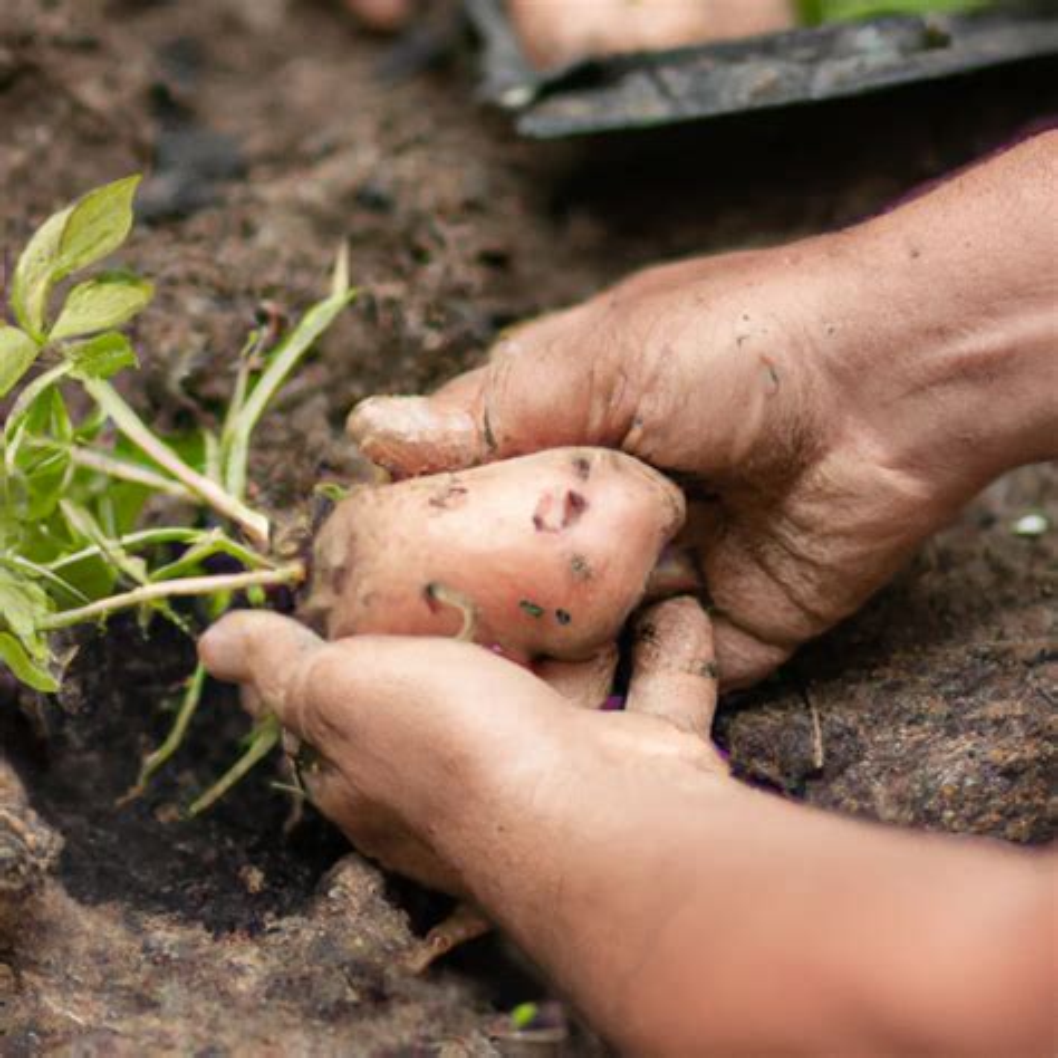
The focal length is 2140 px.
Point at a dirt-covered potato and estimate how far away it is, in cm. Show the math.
Pixel: (498, 552)
Endpoints: (315, 579), (681, 521)
Apparent size = sqrt((681 - 315)^2 + (579 - 521)^2) = 371 px
Physical size: about 9.9 cm
Distance from the camera = focal length * physical size / apparent size = 2140 * 9.9 / 371 = 57.1 cm
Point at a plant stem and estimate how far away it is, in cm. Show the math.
Pixel: (172, 592)
Endpoints: (39, 623), (304, 568)
Apparent size = sqrt((304 - 39)^2 + (623 - 568)^2) = 271 px
Physical size: about 7.6 cm
Distance from the camera = focal length * physical size / apparent size = 2140 * 7.6 / 271 = 60.0 cm
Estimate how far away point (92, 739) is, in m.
0.635
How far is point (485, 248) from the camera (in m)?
0.778
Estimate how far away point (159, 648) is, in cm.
65.5
